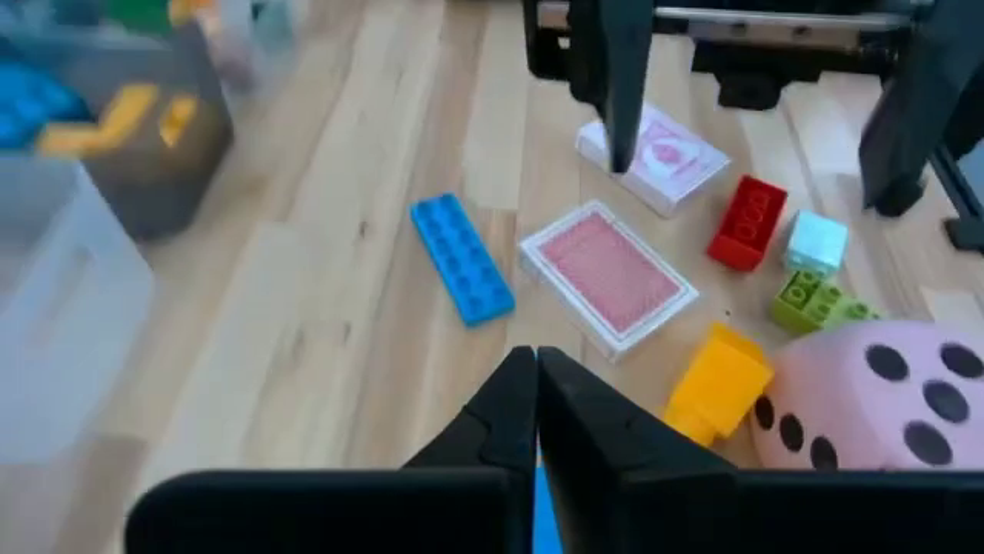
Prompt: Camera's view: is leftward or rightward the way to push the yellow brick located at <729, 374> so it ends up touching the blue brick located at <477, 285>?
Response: Leftward.

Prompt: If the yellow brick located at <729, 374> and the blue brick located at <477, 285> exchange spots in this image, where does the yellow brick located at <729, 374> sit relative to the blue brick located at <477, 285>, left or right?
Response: Left.

